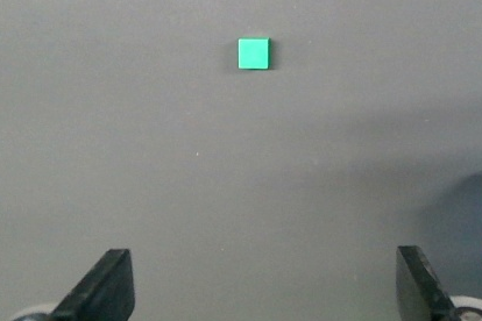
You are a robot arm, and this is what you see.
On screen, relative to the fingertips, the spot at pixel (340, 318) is lower.
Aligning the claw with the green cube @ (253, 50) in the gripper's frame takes 4.0 centimetres left and 9.7 centimetres up.
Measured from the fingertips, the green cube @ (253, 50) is 40.6 centimetres away.
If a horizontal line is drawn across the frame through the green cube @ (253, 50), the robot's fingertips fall below it.
